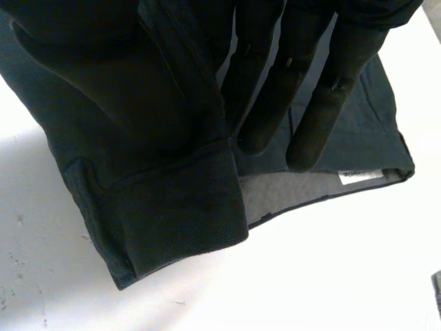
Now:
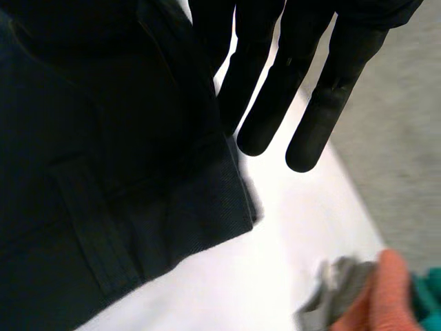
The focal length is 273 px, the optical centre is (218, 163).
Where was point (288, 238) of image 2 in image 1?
[426, 201]
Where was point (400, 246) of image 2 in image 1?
out of view
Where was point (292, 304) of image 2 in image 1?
[429, 266]
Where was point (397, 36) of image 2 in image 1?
out of view
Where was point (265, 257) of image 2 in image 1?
[403, 214]
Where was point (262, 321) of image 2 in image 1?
[400, 273]
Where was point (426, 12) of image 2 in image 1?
out of view
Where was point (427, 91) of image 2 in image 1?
out of view
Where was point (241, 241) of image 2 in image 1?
[380, 193]
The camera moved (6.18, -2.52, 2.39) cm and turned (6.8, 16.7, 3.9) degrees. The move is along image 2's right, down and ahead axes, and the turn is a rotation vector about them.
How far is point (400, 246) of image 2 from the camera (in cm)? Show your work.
Match in image 1: out of view, so can't triangulate
Depth by eye ≈ 62.8 cm
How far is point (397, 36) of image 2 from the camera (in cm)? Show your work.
Match in image 1: out of view, so can't triangulate
Depth by eye ≈ 55.3 cm
